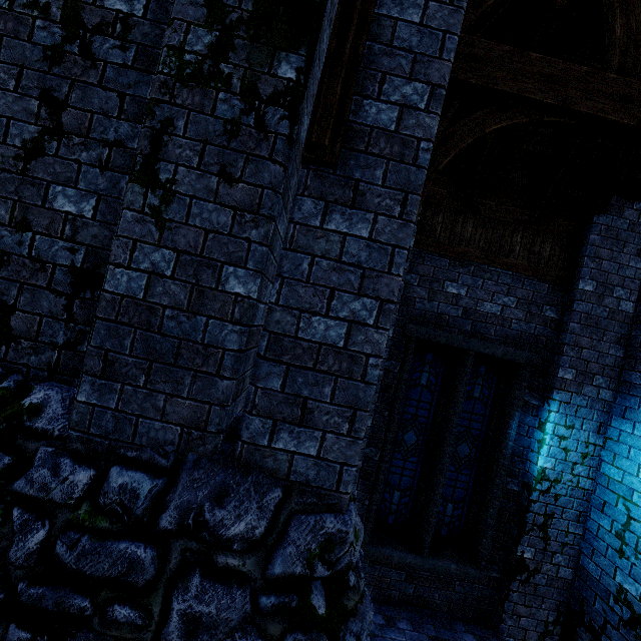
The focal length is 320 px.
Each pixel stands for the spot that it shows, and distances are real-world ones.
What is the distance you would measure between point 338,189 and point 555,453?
5.71 metres

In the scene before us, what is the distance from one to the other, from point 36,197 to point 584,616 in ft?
28.7

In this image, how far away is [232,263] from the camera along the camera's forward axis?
211cm

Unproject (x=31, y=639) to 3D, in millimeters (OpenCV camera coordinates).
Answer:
(-1580, 1745, 1753)

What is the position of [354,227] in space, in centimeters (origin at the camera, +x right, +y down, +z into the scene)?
(22, -62, 214)

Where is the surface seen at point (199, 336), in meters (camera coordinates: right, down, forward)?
(-0.79, 0.10, 2.10)

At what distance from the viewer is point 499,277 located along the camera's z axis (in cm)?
550

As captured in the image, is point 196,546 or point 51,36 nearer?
point 196,546

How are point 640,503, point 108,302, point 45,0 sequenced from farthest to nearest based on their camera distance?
point 640,503 → point 45,0 → point 108,302

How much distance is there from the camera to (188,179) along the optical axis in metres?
2.11

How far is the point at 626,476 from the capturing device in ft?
16.1

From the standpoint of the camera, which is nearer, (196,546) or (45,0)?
(196,546)

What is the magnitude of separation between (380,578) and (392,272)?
5.74m

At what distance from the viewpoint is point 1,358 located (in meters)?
2.35

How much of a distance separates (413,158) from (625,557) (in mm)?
6431

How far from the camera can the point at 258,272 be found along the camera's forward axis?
7.04 ft

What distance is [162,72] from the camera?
2.10 metres

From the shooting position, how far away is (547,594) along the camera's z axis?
17.1ft

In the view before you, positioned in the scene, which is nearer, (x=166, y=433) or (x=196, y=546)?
(x=196, y=546)

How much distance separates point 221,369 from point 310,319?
2.19 feet

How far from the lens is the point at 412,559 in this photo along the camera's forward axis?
5.30m

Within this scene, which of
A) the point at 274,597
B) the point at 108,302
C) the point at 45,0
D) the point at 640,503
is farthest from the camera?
the point at 640,503

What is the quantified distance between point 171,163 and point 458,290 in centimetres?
478
